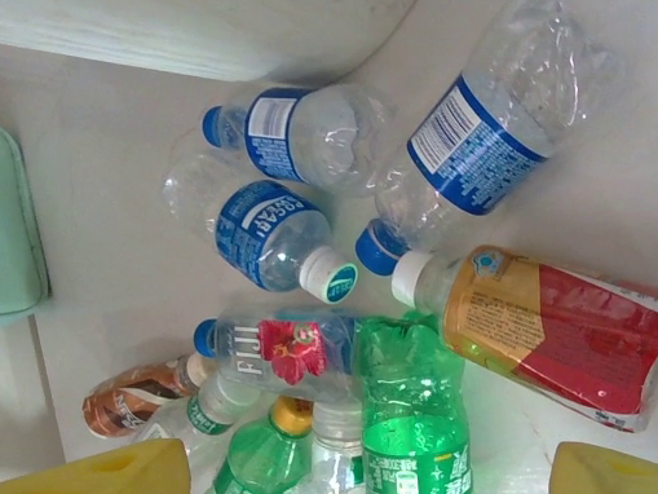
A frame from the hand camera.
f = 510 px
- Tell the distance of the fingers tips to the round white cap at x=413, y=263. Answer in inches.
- approx 7.1 in
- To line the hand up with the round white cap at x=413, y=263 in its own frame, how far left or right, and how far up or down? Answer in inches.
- Shift 0.9 in to the right and 1.5 in down.
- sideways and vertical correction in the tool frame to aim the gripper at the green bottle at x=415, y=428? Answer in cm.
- In the gripper frame, pointing the fingers straight at the green bottle at x=415, y=428 calls for a shift of 2.4 cm to the right and 11.2 cm down.
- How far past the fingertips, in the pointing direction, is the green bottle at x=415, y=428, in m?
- The green bottle at x=415, y=428 is 0.131 m ahead.
